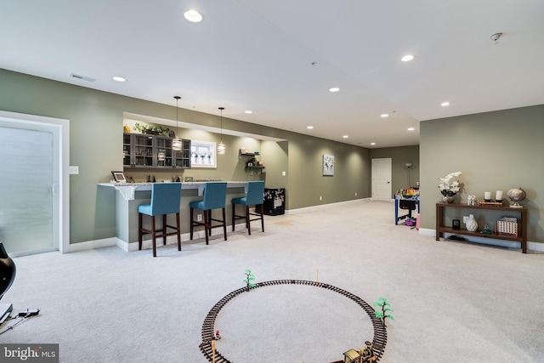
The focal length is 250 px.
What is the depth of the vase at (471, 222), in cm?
432.8
